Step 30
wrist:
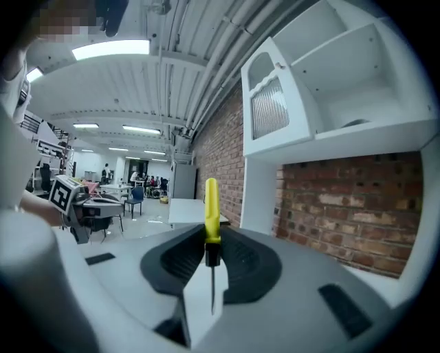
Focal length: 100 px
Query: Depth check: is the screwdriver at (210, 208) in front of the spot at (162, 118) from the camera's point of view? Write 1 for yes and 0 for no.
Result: 1
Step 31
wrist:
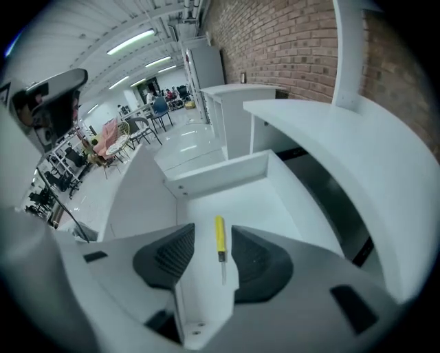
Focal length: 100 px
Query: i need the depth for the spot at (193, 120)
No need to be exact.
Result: 8 feet from the camera.
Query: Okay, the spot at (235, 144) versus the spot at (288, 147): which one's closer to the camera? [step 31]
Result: I'd say the spot at (288, 147).
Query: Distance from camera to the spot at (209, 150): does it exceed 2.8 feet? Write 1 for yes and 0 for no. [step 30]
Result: 1
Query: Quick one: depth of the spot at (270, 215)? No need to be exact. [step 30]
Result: The camera is 2 feet from the spot at (270, 215).
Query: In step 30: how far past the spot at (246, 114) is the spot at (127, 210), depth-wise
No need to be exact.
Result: That's about 6 feet.
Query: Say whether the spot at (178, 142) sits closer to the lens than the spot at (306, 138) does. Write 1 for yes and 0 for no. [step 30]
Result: 0
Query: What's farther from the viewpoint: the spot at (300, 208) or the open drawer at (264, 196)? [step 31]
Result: The farther one is the open drawer at (264, 196).
